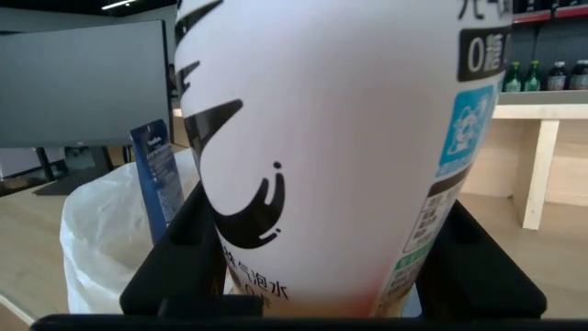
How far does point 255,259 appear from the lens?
73 mm

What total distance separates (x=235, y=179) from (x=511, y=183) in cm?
59.3

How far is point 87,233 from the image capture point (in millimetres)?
330

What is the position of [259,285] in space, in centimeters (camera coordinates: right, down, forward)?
(-0.8, 3.1, 7.8)

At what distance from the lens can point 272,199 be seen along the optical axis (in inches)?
2.47

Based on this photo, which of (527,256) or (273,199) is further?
(527,256)

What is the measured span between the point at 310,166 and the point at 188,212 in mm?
53

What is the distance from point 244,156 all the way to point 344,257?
0.032 m

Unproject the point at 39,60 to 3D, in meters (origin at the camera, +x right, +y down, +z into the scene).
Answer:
(-0.595, -0.248, 0.705)

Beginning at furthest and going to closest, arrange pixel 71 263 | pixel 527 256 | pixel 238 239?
pixel 527 256
pixel 71 263
pixel 238 239

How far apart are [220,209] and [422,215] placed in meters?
0.046

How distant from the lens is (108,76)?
2.212 ft

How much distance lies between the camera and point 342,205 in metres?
0.061

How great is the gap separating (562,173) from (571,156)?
28mm

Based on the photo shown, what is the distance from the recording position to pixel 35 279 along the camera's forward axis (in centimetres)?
45.0

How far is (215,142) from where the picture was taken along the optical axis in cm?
6.3

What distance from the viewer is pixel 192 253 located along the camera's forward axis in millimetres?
79

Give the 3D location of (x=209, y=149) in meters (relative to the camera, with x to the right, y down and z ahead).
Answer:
(-0.018, -0.003, 0.065)

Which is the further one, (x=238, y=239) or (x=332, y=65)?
(x=238, y=239)

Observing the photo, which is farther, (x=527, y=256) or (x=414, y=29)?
(x=527, y=256)

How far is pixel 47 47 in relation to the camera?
692 mm

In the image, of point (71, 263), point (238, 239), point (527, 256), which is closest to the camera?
point (238, 239)
